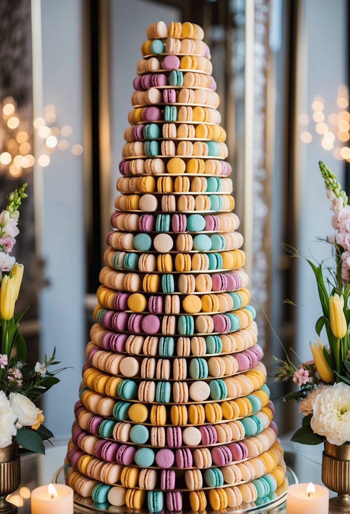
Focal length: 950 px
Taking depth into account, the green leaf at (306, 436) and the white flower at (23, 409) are 0.55 metres apart.
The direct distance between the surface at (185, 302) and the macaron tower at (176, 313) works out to 0.03 metres.
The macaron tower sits 1.76 metres from the camera.
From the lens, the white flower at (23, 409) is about 1.77 metres away.
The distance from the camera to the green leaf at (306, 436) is 1.84 metres.
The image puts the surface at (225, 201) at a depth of 1.85 metres.
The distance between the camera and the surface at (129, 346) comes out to 1.77 metres.
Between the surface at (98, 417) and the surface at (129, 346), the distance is 0.16 metres.
